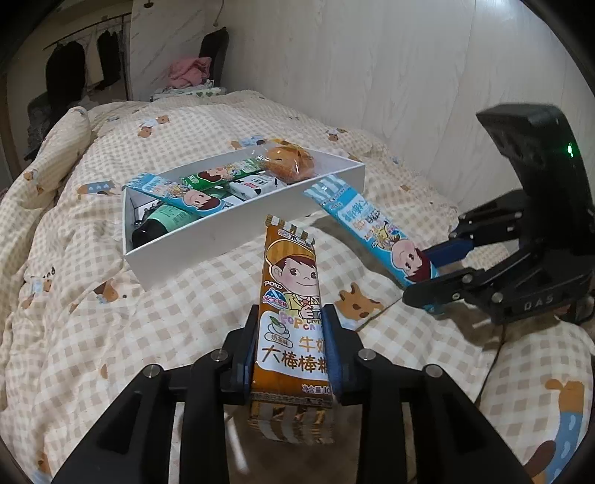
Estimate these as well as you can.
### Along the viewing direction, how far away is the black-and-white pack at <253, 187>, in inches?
9.8

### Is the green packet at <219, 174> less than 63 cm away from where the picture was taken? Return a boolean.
True

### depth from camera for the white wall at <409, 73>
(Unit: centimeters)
45.7

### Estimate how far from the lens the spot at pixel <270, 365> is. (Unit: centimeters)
8.1

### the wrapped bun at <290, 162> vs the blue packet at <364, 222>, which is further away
wrapped bun

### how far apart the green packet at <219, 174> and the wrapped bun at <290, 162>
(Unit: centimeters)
8.8

